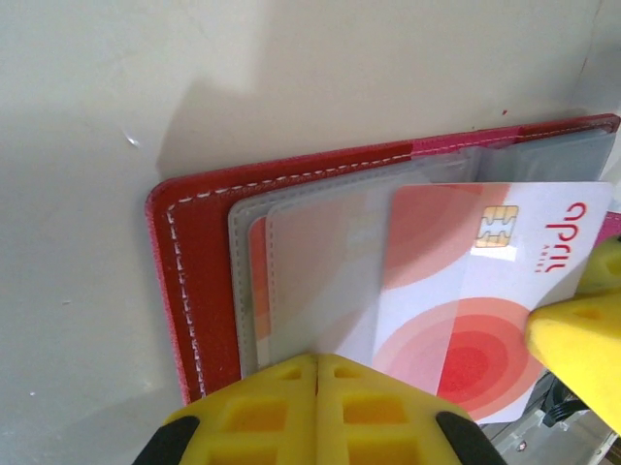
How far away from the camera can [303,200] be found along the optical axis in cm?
7.2

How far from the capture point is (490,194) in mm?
88

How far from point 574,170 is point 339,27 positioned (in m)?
0.10

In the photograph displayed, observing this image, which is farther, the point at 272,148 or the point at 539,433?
the point at 539,433

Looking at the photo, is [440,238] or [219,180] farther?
[440,238]

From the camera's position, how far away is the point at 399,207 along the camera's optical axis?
0.283 feet

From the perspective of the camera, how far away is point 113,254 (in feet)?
0.20

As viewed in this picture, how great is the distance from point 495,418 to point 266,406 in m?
0.10

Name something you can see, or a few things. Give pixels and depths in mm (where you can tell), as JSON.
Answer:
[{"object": "clear sleeves", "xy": [320, 272]}, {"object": "white credit card", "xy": [456, 291], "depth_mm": 102}]

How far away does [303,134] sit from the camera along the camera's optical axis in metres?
0.07

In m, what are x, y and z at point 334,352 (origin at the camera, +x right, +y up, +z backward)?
(0.006, -0.030, -0.095)

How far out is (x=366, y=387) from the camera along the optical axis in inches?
2.86

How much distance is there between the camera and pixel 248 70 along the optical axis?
6.1 centimetres

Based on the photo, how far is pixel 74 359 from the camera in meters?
0.07

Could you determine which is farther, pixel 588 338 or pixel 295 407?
pixel 588 338

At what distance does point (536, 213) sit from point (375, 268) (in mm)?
41

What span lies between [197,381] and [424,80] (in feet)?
0.26

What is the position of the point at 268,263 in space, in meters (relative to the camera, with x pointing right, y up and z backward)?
(-0.008, -0.006, -0.073)
